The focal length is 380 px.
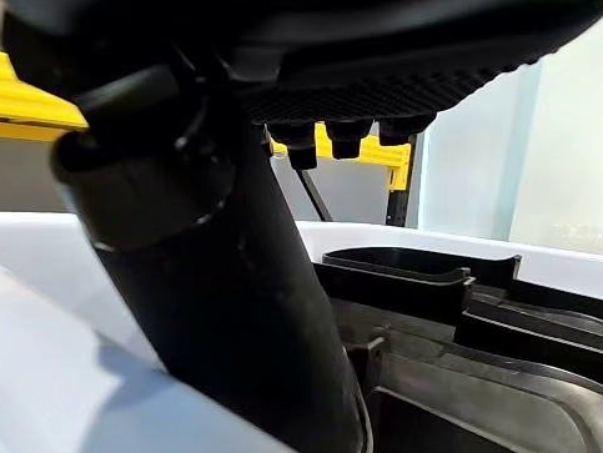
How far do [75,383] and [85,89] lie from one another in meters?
0.046

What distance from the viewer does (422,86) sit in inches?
2.63

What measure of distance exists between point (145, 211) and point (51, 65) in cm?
2.4

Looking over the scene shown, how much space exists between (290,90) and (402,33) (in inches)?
0.77

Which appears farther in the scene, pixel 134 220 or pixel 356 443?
pixel 356 443

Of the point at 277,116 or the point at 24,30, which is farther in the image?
the point at 277,116

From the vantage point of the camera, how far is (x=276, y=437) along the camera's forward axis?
0.220 ft

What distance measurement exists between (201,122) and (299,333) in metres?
0.037

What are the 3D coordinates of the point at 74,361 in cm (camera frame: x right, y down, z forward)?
(-4.1, 2.4, 6.7)

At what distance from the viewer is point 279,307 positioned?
2.41 inches

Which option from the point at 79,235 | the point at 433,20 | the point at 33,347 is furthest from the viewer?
the point at 79,235

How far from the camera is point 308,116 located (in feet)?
0.260

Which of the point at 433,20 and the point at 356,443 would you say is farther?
the point at 356,443

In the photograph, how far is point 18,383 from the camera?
64 millimetres

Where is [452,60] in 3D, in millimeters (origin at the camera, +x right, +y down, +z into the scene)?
(23, -25, 59)

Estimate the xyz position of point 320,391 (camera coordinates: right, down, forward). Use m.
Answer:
(0.003, 0.031, 0.068)

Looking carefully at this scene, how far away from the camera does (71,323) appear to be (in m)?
0.079

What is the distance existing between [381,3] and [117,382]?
0.068 meters

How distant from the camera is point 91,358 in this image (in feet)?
0.221

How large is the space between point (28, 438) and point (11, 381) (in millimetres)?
15

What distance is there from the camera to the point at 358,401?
80 millimetres

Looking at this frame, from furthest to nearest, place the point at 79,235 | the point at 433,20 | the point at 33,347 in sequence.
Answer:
the point at 79,235 > the point at 33,347 > the point at 433,20

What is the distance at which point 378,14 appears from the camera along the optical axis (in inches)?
2.02
